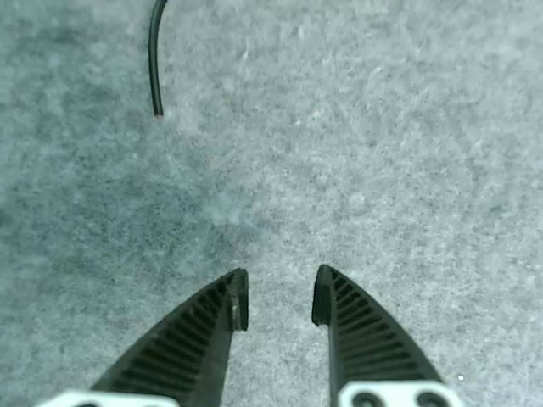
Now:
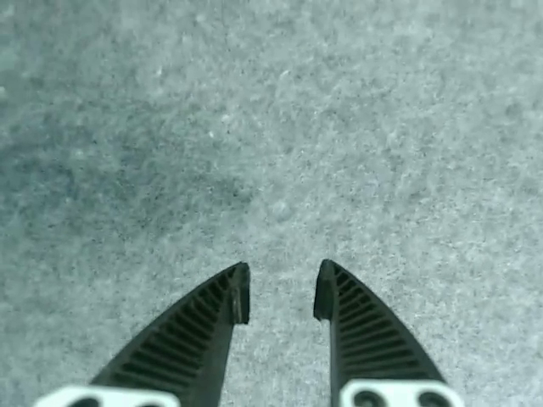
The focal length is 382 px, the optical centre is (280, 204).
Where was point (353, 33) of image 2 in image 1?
[446, 43]
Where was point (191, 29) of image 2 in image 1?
[291, 14]
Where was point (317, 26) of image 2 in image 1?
[413, 31]
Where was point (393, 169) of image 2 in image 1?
[475, 179]
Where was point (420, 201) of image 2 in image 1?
[500, 216]
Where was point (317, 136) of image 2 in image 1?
[401, 135]
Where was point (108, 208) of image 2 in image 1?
[178, 174]
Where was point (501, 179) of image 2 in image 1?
out of view
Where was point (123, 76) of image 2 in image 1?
[217, 48]
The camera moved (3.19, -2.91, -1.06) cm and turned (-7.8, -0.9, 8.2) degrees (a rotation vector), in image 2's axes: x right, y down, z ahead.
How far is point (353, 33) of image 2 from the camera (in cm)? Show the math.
Same point in image 1: (446, 43)
Lens distortion: small
Corrected for the turn = (446, 43) rotated by (7.8, 0.9, -8.2) degrees = (435, -49)
Disparity in x = 435 - 353 = 82 px
Pixels from centre = 435 - 280 = 155 px
Depth = (focal length * move right - pixels from centre * move ahead) / disparity = (382 * 3.19 - 155 * (-1.06)) / 82 = (1218.58 - (-164.3)) / 82 = 1382.88 / 82 = 16.9 cm
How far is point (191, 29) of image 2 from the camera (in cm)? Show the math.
Same point in image 1: (291, 14)
Lens distortion: small
Corrected for the turn = (291, 14) rotated by (7.8, 0.9, -8.2) degrees = (265, -56)
Disparity in y = -56 - 29 = -85 px
Pixels from centre = -56 - 204 = -260 px
Depth = (focal length * move down - pixels from centre * move ahead) / disparity = (382 * (-2.91) - (-260) * (-1.06)) / (-85) = (-1111.62 - 275.6) / (-85) = -1387.22 / (-85) = 16.3 cm
